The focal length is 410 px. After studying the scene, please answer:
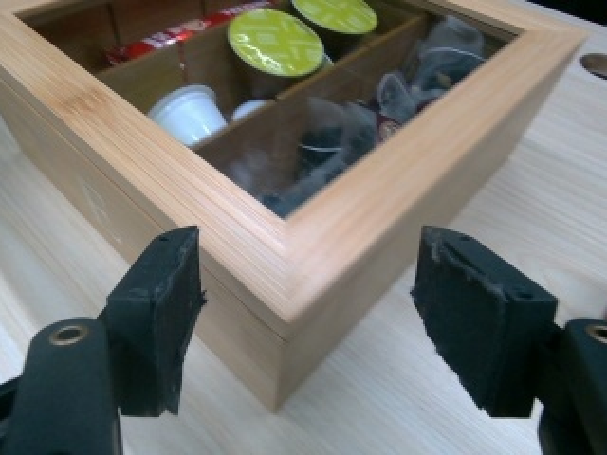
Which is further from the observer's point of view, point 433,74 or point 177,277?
point 433,74

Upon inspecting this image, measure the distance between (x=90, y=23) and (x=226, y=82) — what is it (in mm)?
86

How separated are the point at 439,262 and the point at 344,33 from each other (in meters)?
0.189

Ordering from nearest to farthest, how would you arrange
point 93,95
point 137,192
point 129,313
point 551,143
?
1. point 129,313
2. point 137,192
3. point 93,95
4. point 551,143

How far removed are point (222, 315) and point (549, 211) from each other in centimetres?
21.8

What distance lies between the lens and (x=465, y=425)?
0.177m

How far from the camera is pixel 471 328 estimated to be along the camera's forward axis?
3.10 inches

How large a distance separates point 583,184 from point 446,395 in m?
0.183

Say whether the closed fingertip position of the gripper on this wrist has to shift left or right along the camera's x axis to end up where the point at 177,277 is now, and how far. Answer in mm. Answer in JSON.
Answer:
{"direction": "left", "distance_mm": 23}

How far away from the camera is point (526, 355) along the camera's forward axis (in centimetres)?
7.2

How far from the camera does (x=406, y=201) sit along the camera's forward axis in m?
0.136

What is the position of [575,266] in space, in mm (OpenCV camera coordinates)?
(149, 21, 237)

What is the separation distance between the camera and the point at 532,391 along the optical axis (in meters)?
0.073

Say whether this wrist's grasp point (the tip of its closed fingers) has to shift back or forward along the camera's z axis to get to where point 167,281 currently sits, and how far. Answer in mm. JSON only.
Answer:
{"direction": "back", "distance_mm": 43}

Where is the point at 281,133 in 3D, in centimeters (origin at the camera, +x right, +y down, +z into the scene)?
(-1.1, -4.5, 19.9)

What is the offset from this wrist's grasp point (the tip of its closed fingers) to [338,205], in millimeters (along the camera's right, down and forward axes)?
(11, -13, 18)

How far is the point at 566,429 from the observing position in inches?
2.55

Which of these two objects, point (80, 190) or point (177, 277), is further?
point (80, 190)

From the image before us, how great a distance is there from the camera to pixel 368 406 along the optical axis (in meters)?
0.177

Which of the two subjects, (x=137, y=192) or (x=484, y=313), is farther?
(x=137, y=192)

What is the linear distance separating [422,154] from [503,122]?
2.05 inches

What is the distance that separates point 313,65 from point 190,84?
0.069 metres

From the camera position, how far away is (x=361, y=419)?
17.4cm

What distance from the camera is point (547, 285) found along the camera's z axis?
0.227 m

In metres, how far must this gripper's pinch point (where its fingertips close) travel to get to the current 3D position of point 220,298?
0.033

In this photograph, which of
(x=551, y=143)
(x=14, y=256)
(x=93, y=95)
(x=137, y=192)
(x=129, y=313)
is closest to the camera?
(x=129, y=313)

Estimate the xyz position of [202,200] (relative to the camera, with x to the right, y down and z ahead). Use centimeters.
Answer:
(-3.2, -0.9, 12.6)
